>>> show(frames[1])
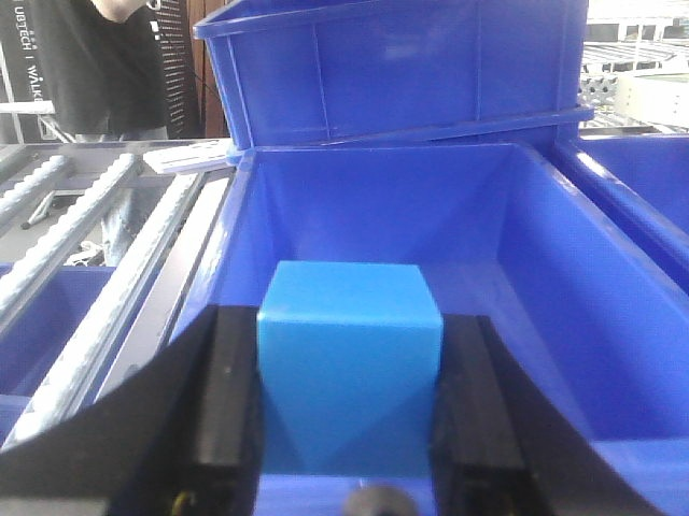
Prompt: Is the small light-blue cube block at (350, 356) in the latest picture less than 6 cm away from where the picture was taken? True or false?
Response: false

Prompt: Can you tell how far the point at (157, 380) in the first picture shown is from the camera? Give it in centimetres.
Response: approximately 8.5 cm

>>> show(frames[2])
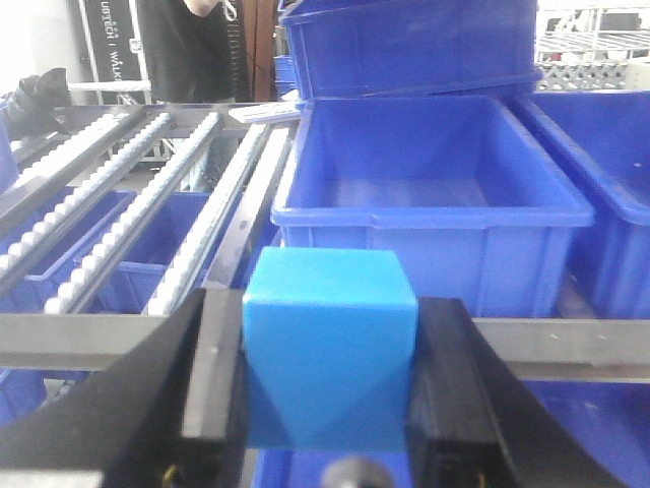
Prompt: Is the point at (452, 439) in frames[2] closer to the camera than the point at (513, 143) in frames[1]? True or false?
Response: true

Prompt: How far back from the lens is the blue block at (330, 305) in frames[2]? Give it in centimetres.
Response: approximately 9.2 cm

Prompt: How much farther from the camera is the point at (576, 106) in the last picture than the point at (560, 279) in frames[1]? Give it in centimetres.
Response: 37.3 cm

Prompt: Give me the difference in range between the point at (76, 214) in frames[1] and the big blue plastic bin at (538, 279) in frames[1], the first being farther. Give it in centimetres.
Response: approximately 30.7 cm

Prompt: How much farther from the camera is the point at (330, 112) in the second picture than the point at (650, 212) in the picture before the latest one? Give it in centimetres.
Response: 47.2 cm

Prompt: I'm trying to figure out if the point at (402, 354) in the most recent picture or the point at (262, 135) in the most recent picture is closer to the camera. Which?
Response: the point at (402, 354) in the most recent picture

